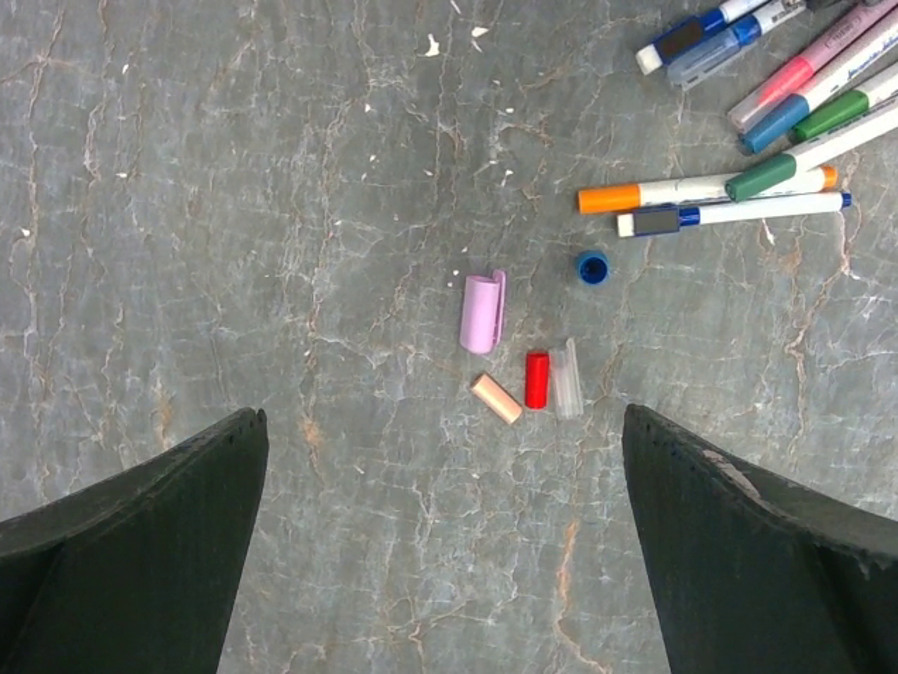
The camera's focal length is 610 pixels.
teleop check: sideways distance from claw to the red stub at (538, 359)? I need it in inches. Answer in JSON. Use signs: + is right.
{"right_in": 2.0}

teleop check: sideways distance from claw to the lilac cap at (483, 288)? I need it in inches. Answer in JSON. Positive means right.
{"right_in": 0.8}

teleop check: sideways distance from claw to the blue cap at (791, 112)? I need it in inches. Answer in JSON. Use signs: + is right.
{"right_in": 6.5}

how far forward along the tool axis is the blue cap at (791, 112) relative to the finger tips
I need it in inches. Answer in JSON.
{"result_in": 7.3}

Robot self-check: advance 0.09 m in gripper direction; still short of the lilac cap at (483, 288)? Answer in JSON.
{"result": true}

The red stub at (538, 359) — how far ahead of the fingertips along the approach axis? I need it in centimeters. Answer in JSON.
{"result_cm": 12.4}

